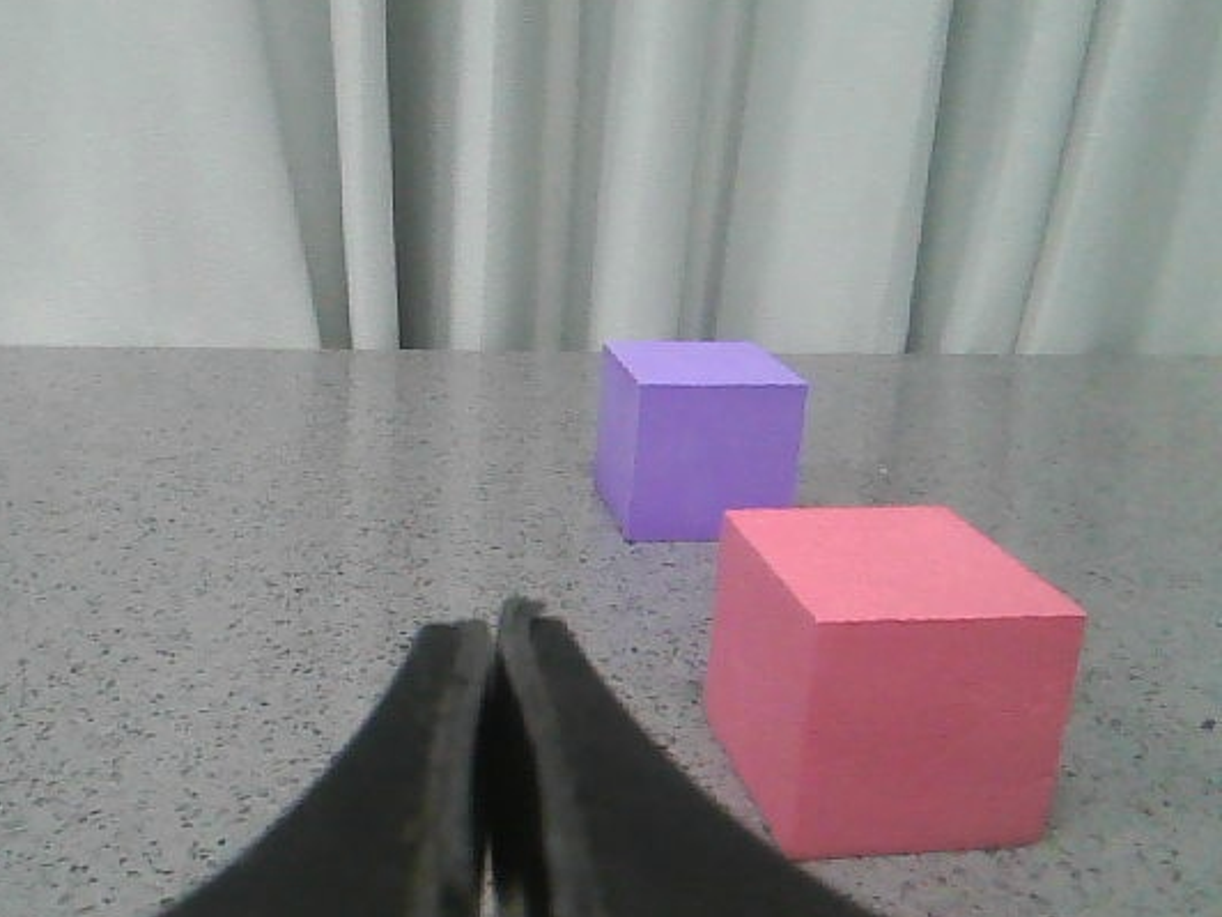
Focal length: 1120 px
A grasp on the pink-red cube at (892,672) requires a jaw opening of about 8.6 centimetres.
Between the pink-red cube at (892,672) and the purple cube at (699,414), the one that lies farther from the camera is the purple cube.
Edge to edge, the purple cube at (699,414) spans 7.7 centimetres.
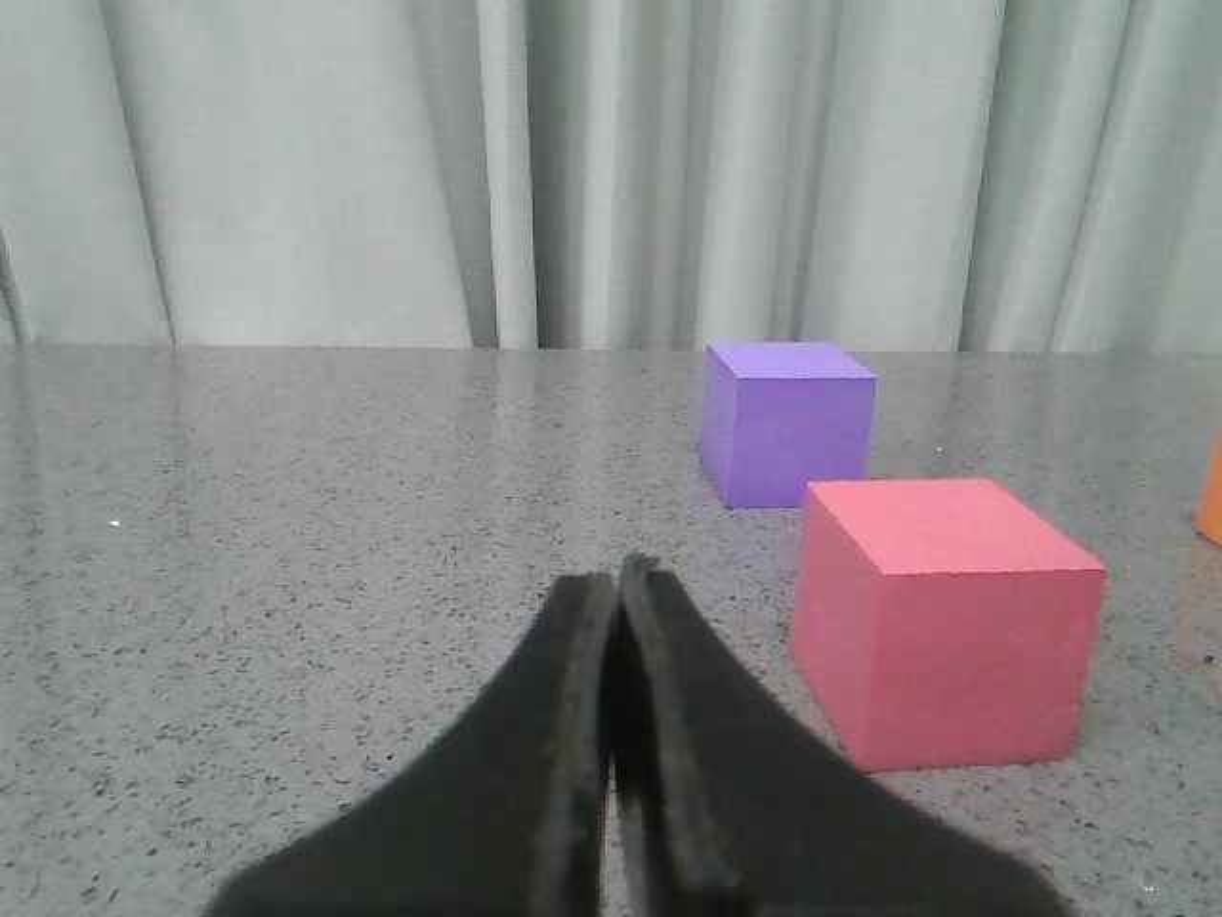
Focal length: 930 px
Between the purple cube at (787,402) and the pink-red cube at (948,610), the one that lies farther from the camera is the purple cube.
